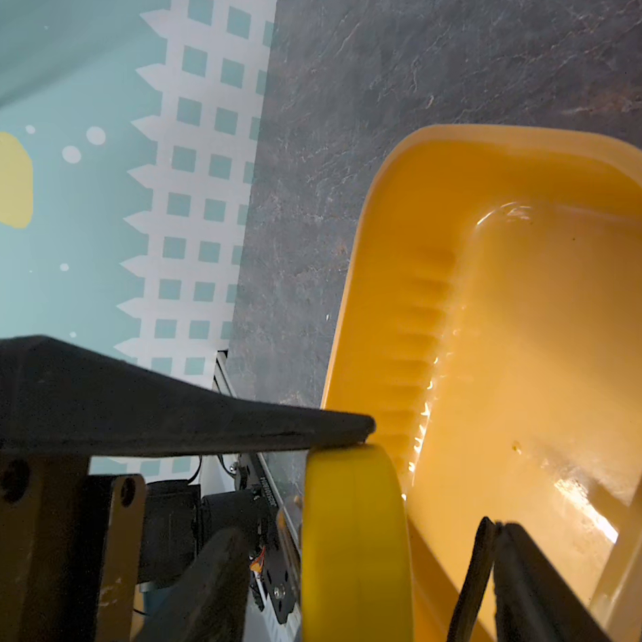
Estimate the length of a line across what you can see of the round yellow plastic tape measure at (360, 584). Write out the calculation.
Real size ~ 2.1 cm
Opposite edges: (301, 585), (412, 584)
Size in the image = sqrt((412 - 301)**2 + (585 - 584)**2) = 111 px
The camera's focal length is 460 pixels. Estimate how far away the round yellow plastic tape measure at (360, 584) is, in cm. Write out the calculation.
Depth = focal length * real size / size in the image = 460 * 2.1 / 111 = 8.7 cm
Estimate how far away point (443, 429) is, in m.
0.260
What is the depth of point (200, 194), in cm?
66.6
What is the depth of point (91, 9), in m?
0.539
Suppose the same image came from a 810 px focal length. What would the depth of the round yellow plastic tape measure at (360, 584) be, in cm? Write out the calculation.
Depth = focal length * real size / size in the image = 810 * 2.1 / 111 = 15.3 cm
